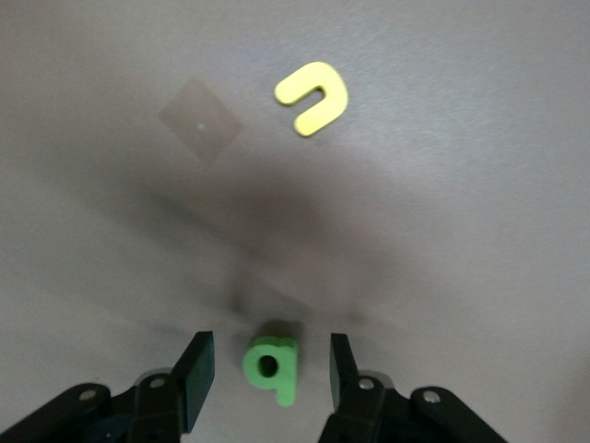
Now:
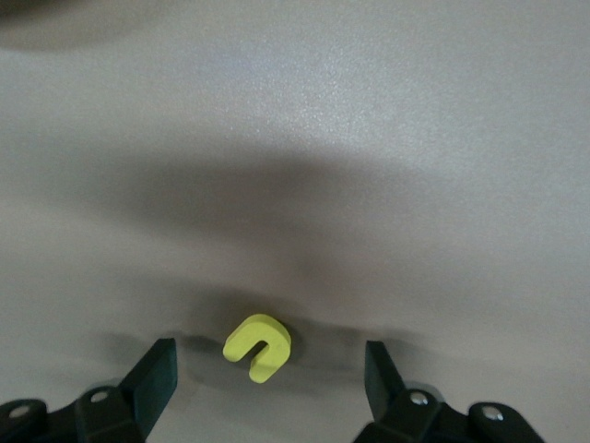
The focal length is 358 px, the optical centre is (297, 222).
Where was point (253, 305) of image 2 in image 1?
[317, 56]
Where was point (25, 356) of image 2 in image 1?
[65, 55]
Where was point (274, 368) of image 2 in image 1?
[323, 121]
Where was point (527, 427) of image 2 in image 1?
on the gripper
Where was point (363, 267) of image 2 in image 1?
[441, 41]
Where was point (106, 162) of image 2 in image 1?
out of view
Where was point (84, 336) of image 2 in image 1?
[133, 47]
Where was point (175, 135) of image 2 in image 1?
out of view
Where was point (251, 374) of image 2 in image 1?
[297, 121]
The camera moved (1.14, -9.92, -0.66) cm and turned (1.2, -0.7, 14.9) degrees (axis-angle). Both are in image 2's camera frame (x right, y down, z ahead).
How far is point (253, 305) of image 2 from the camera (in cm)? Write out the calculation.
Same point in image 1: (317, 56)
Lens distortion: small
Without the rotation = (317, 56) rotated by (-1.2, 0.7, -14.9) degrees = (279, 65)
Disparity in y = 65 − 305 = -240 px
Pixels from centre = 65 − 222 = -157 px
Depth = (focal length × move down − pixels from centre × move ahead) ÷ disparity = (358 × (-9.92) − (-157) × (-0.66)) ÷ (-240) = (-3551.36 − 103.62) ÷ (-240) = -3654.98 ÷ (-240) = 15.2 cm
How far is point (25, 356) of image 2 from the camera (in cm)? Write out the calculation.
Same point in image 1: (65, 55)
Lens distortion: small
Without the rotation = (65, 55) rotated by (-1.2, 0.7, -14.9) degrees = (39, 129)
Disparity in y = 129 − 356 = -227 px
Pixels from centre = 129 − 222 = -93 px
Depth = (focal length × move down − pixels from centre × move ahead) ÷ disparity = (358 × (-9.92) − (-93) × (-0.66)) ÷ (-227) = (-3551.36 − 61.38) ÷ (-227) = -3612.74 ÷ (-227) = 15.9 cm
